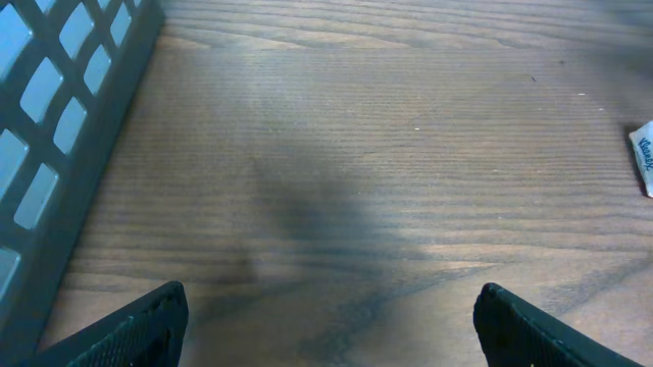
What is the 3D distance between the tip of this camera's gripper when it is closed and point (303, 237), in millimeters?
95

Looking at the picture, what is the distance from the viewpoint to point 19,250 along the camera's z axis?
0.125m

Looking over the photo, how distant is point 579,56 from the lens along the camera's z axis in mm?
281

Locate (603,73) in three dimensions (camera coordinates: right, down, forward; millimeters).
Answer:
(229, -92, 273)

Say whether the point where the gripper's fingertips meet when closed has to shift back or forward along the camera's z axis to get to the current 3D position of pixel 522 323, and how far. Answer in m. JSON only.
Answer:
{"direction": "back", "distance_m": 0.023}

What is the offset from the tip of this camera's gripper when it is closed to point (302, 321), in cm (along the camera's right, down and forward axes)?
(-1.2, 3.6, 7.3)

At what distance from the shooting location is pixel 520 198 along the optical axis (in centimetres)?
21.1

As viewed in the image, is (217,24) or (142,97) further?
(217,24)

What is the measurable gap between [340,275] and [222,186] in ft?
0.288

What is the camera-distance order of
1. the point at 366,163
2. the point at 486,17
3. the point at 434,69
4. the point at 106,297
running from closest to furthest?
the point at 106,297, the point at 366,163, the point at 434,69, the point at 486,17

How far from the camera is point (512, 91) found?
0.256 metres

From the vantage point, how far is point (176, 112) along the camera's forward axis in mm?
223

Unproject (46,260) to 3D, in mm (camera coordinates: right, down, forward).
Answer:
(-125, 34, 145)

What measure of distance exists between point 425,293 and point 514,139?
133mm

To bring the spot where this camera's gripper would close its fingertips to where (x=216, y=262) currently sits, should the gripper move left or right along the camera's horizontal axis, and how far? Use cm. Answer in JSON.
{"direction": "left", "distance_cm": 6.0}

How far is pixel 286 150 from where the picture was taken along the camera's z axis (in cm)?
21.5

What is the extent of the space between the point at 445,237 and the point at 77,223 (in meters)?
0.201

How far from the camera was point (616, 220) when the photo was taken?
0.209 metres

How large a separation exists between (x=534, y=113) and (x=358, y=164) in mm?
145

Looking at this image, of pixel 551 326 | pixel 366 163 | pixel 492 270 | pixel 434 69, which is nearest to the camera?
pixel 551 326

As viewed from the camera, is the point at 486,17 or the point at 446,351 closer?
the point at 446,351

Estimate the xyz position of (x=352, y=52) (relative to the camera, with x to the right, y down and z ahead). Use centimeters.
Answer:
(1.9, -10.5, 26.3)

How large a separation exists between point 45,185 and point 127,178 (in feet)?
0.200

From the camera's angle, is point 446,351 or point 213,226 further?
point 213,226

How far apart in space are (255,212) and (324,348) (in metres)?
0.082

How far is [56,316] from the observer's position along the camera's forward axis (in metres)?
0.160

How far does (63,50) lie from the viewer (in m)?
0.138
